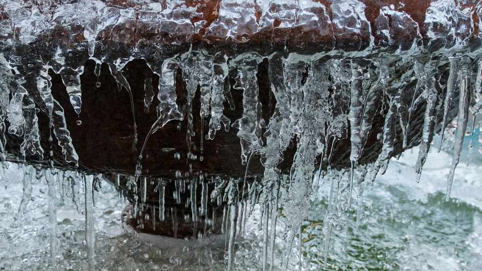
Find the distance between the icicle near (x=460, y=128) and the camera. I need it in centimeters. Approx. 114.5 cm
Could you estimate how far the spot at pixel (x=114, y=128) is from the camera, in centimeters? Approx. 115.6 cm
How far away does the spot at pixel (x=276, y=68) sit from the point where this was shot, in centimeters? Approx. 97.0 cm
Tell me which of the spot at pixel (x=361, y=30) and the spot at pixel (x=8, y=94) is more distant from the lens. The spot at pixel (x=8, y=94)
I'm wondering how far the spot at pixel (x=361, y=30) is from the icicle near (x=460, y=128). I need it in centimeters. Approx. 36.9 cm
